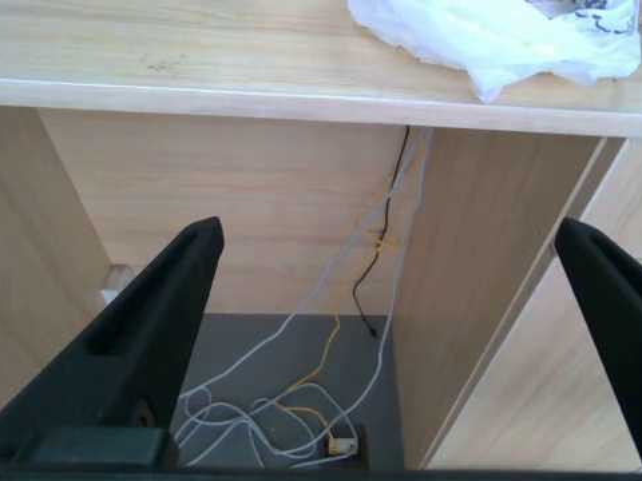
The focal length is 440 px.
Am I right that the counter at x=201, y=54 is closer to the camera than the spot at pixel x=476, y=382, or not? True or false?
True
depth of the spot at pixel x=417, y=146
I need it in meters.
0.883 meters
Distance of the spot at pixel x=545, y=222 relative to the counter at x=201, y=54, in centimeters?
33.3 centimeters
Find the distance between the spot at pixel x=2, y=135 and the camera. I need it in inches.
32.3 inches
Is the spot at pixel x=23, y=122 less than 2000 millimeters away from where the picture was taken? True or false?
True
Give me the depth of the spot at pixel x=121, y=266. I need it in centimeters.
120.1 centimeters
